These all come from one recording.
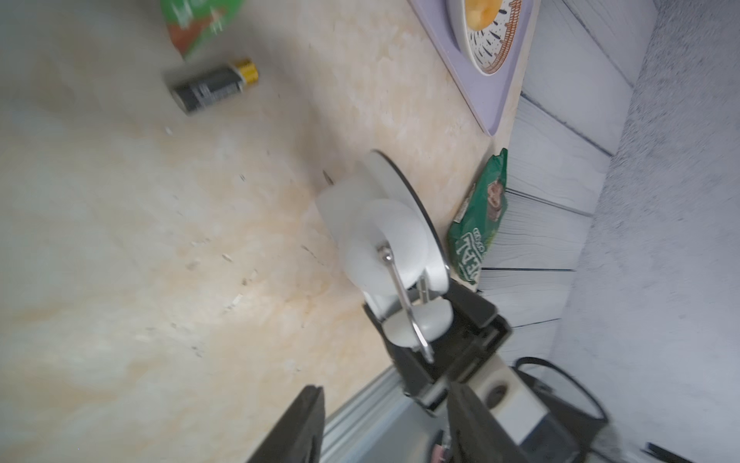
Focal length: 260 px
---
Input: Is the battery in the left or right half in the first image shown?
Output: left
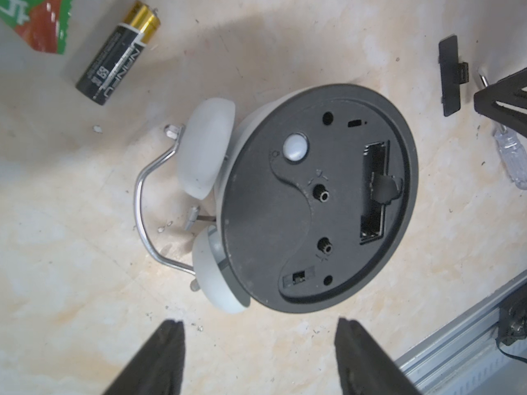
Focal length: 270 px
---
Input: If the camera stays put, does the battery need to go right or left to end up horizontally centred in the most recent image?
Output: right
